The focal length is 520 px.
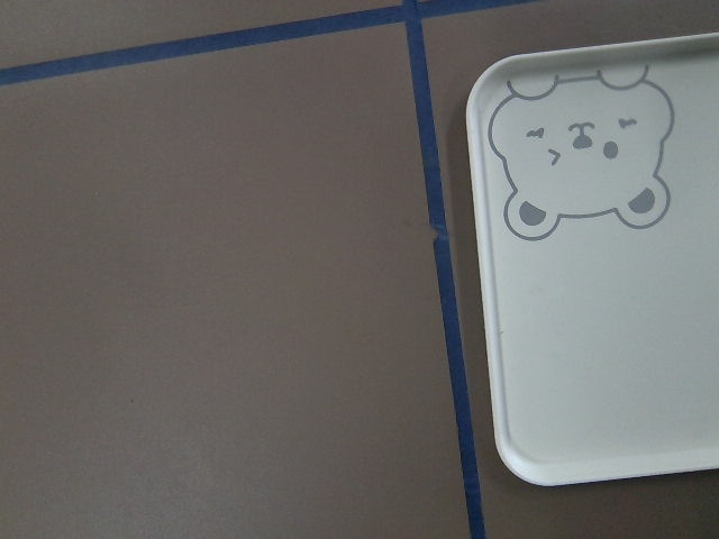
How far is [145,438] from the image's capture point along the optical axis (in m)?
0.351

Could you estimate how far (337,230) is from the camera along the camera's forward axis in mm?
335

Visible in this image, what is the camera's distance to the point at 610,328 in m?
0.333

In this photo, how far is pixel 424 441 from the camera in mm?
345

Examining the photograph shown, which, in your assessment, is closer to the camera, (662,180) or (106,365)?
(662,180)

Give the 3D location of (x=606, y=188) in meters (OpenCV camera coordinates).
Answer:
(0.153, -0.053, 0.325)

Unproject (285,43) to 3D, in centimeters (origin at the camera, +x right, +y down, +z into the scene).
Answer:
(-4.6, -14.3, 32.5)

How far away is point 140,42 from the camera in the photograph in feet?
1.076

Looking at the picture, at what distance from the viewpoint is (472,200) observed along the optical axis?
0.330 meters

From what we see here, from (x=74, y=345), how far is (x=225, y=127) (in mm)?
176

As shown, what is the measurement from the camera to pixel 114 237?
0.340 m

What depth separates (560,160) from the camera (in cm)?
32.4

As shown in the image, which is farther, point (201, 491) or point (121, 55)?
point (201, 491)

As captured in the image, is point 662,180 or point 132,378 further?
point 132,378

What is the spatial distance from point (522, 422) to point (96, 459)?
11.28 inches

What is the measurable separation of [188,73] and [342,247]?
14.6 centimetres

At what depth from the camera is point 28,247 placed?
342 millimetres

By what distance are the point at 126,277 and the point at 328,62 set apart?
0.190m

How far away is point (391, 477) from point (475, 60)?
0.898 ft

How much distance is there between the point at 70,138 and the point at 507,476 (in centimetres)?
35.9

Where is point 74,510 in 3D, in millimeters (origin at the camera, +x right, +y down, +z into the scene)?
(-196, 164, 357)
